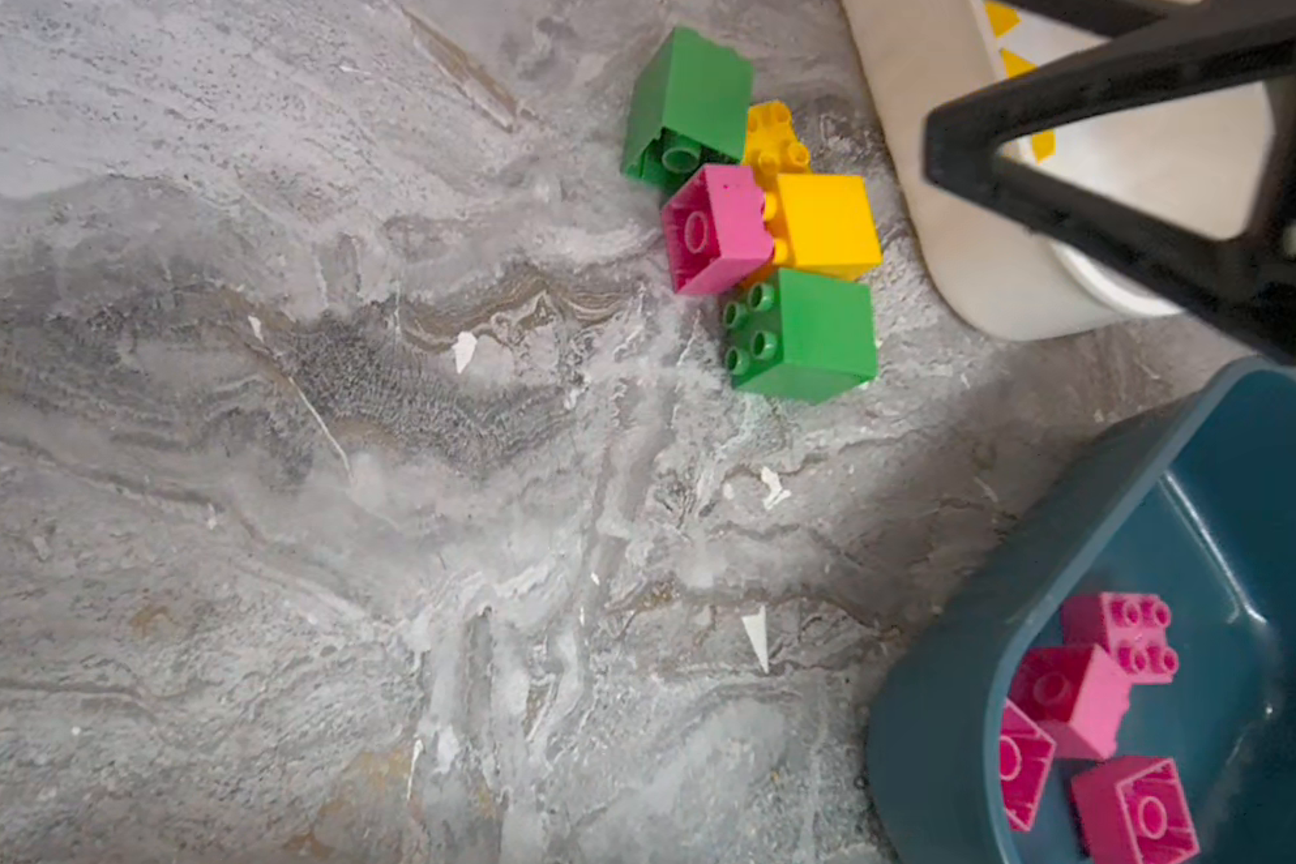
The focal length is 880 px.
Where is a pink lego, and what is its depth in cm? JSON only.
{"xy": [1129, 799], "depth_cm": 31.6}
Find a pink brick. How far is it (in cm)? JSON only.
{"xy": [1068, 685], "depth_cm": 30.8}
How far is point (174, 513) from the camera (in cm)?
23.5
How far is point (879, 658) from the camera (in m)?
0.31
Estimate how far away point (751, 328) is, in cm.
30.3
